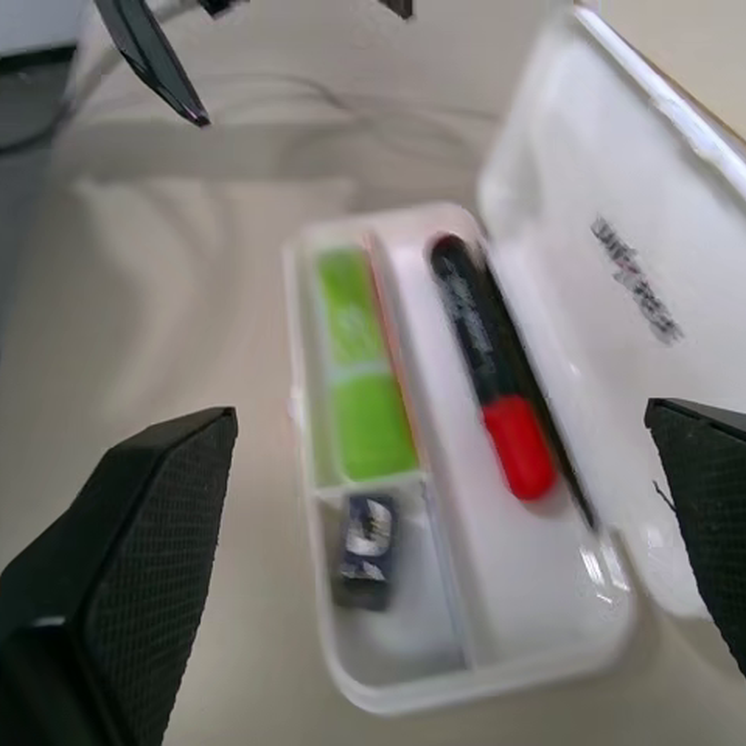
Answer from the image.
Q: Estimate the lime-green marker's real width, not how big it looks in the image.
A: Approx. 2 cm
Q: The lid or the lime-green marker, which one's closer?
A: The lid
